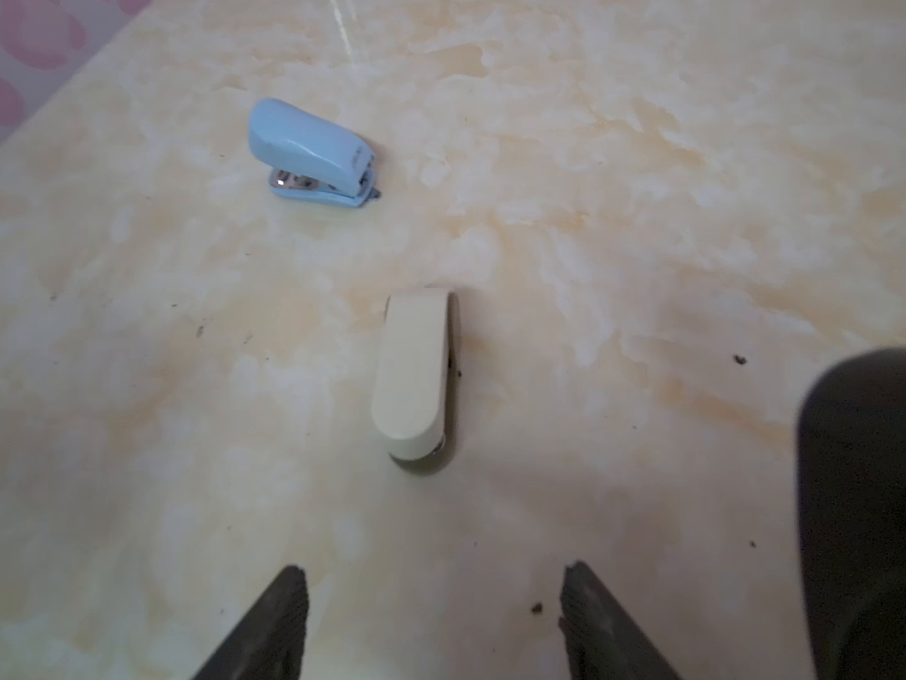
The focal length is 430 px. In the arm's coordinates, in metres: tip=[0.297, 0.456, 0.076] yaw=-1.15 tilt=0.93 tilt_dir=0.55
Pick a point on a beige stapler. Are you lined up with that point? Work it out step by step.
Beige stapler: pixel (411, 400)
Spot straight below the gripper: (457, 578)
Gap right in the image ≈ -0.008 m
Gap up in the image ≈ 0.048 m
Image right, in the arm's axes = (cos(yaw), sin(yaw)) = (cos(-1.15), sin(-1.15)) = (0.408, -0.913)
Image up, in the arm's axes = (-sin(yaw), cos(yaw)) = (0.913, 0.408)
Move = gap right · image right + gap up · image up = -0.008 · (0.408, -0.913) + 0.048 · (0.913, 0.408) = (0.041, 0.027) m
Target = tip + move = (0.297, 0.456) + (0.041, 0.027) = (0.338, 0.483) m
Distance to move = √(0.041² + 0.027²) = 0.049 m
Lined up (within 0.02 m)? 0.049 ≥ 0.02, so no
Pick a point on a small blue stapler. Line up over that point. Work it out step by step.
Small blue stapler: pixel (317, 156)
Spot straight below the gripper: (457, 578)
Gap right in the image ≈ -0.055 m
Gap up in the image ≈ 0.165 m
Image right, in the arm's axes = (cos(yaw), sin(yaw)) = (cos(-1.15), sin(-1.15)) = (0.408, -0.913)
Image up, in the arm's axes = (-sin(yaw), cos(yaw)) = (0.913, 0.408)
Move = gap right · image right + gap up · image up = -0.055 · (0.408, -0.913) + 0.165 · (0.913, 0.408) = (0.128, 0.118) m
Target = tip + move = (0.297, 0.456) + (0.128, 0.118) = (0.425, 0.574) m
Distance to move = √(0.128² + 0.118²) = 0.174 m
Lined up already (within 0.02 m)? 0.174 ≥ 0.02, so no
